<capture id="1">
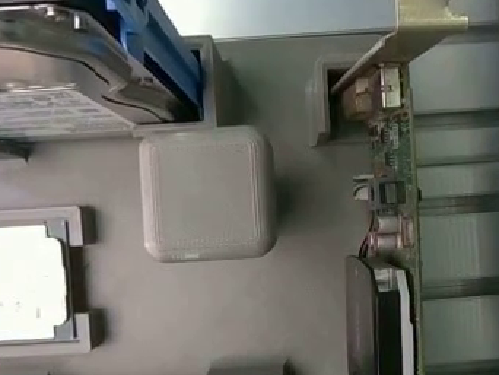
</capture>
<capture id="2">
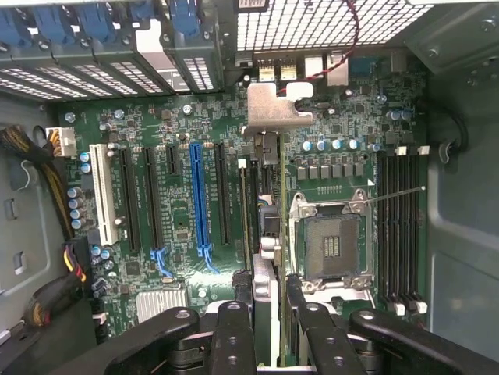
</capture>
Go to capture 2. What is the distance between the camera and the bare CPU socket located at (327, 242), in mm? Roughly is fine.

281

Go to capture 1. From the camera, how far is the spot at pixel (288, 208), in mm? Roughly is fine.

266

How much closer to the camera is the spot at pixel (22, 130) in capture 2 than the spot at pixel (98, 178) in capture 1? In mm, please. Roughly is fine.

71

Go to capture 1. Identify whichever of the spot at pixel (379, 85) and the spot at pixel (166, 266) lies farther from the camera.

spot at pixel (166, 266)

